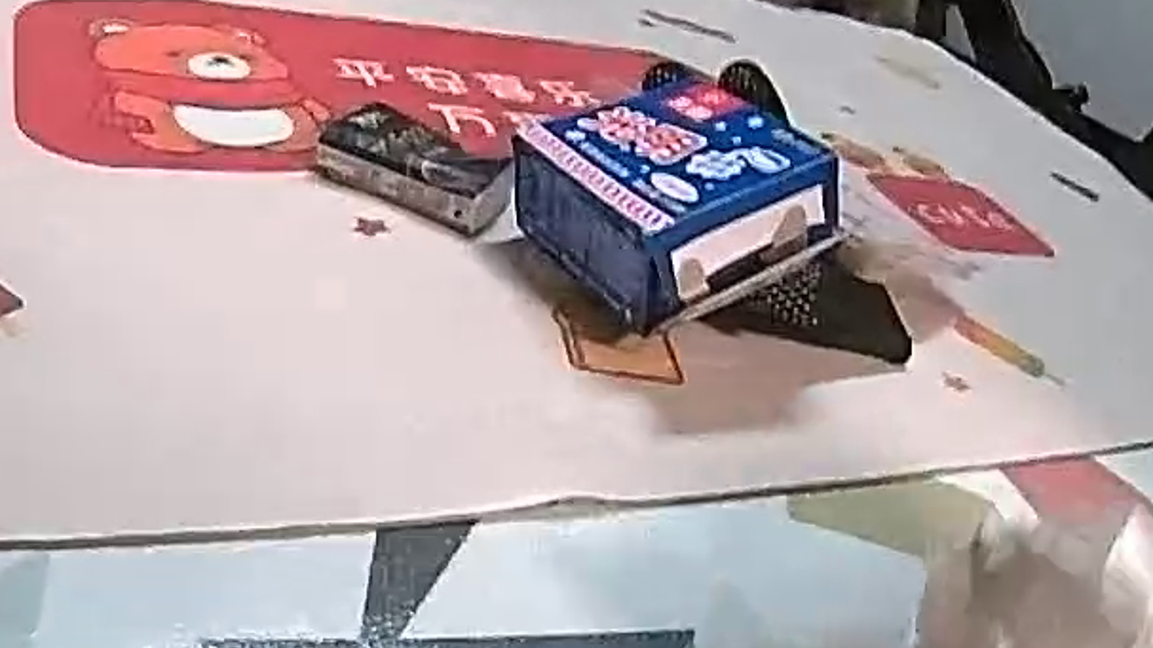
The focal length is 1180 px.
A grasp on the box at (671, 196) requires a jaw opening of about 4.0 inches.
